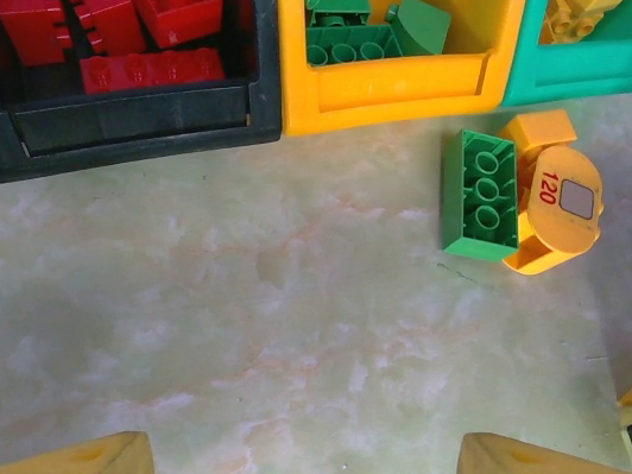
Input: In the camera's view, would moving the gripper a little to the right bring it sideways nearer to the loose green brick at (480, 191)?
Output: yes
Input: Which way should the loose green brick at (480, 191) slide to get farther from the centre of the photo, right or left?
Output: right
